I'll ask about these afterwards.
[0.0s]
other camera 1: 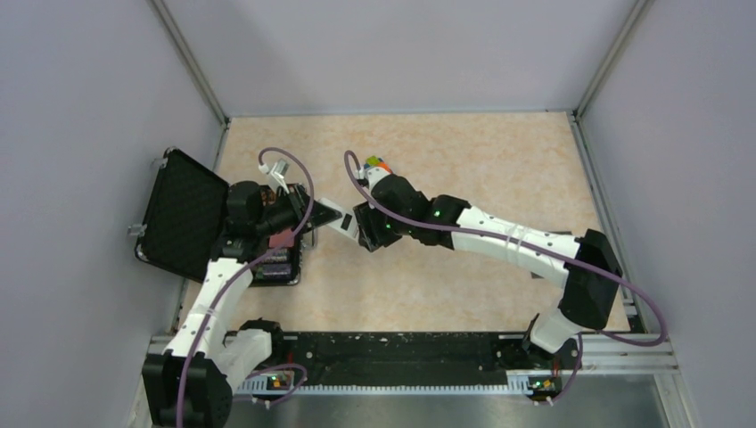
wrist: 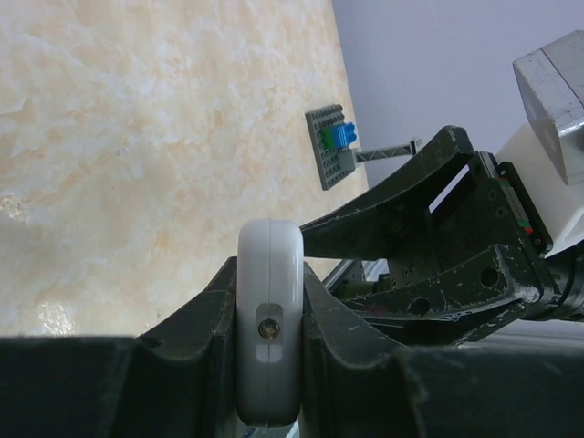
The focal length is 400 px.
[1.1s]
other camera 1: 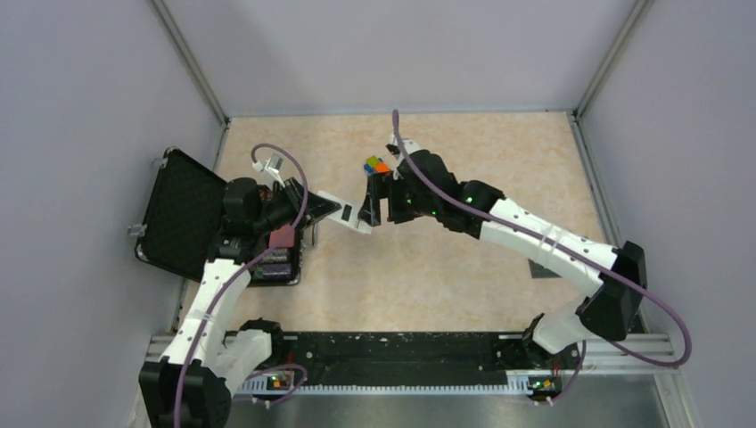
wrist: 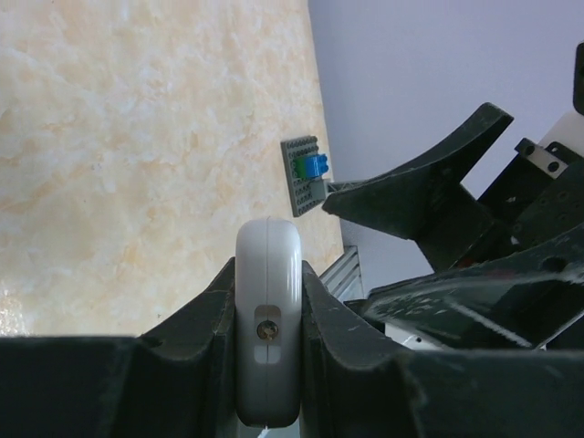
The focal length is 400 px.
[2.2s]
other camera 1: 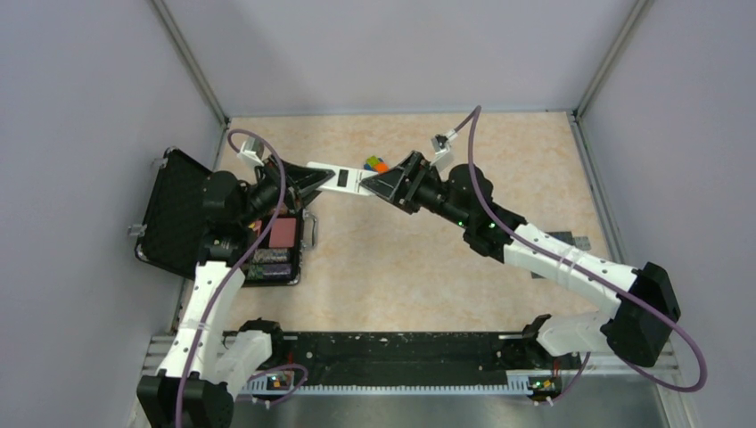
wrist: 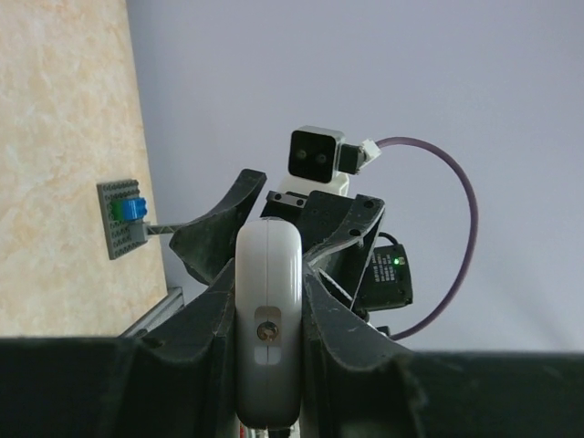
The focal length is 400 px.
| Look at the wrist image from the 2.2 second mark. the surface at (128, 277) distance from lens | 70.7 centimetres |
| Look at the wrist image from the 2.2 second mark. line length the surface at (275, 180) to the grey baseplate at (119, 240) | 36.7 centimetres |
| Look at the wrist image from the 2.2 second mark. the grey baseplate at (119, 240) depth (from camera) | 66.8 centimetres |
